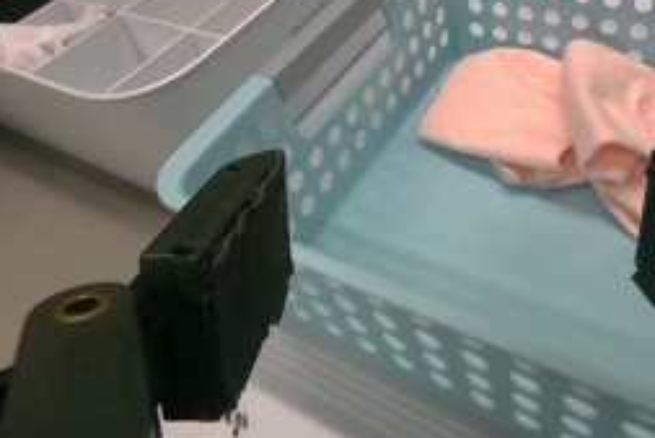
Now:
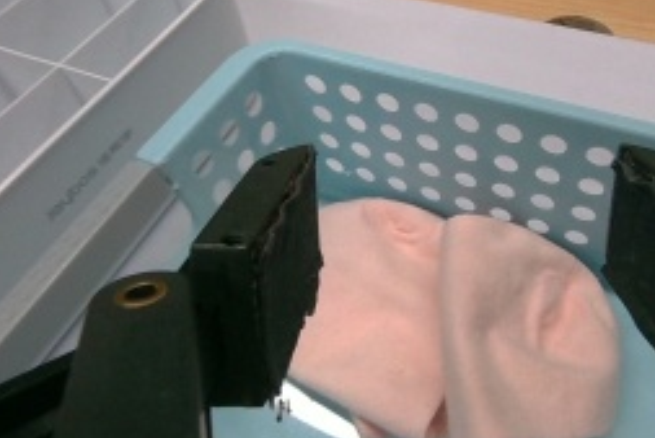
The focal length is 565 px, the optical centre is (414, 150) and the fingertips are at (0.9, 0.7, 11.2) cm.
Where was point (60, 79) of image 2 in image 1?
out of view
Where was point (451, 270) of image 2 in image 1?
[573, 65]
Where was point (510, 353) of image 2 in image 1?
[618, 110]
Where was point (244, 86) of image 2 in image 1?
out of view
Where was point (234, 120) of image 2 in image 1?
out of view
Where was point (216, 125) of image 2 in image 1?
out of view
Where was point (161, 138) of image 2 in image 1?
out of view
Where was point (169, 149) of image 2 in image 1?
out of view
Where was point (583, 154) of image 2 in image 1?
out of view
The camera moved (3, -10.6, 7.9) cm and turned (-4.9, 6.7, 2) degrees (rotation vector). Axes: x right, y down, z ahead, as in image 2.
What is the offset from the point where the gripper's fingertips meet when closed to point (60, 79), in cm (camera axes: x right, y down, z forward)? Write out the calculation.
In image 1: out of view, so can't triangulate
Estimated depth: about 25.3 cm
Right of the camera = (x - centre x) * depth / focal length = (60 - 414) * 25.3 / 565 = -15.9 cm
Down from the camera = (y - centre y) * depth / focal length = (79 - 150) * 25.3 / 565 = -3.2 cm
From the fingertips = (right, down, depth) - fingertips = (-15.9, -3.2, 25.3) - (0.9, 0.7, 11.2) = (-16.8, -3.9, 14.1) cm
Between the fingers? no
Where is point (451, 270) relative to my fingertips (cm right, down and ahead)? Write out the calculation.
In image 1: (573, 65)
Lens distortion: small
With the camera's turn undone = (573, 65) rotated by (4.9, -6.7, -2) degrees = (502, 13)
Shift in y = 13 - 270 = -257 px
Pixels from centre = 13 - 150 = -137 px
Depth = (focal length * move down - pixels from centre * move ahead) / shift = (565 * (-10.6) - (-137) * 7.9) / (-257) = (-5989 - (-1082.3)) / (-257) = -4906.7 / (-257) = 19.1 cm
Right of the camera = (x - centre x) * depth / focal length = (451 - 414) * 19.1 / 565 = 1.3 cm
Down from the camera = (y - centre y) * depth / focal length = (270 - 150) * 19.1 / 565 = 4.1 cm
From the fingertips = (right, down, depth) - fingertips = (1.3, 4.1, 19.1) - (0.9, 0.7, 11.2) = (0.4, 3.4, 7.9) cm
Between the fingers? no
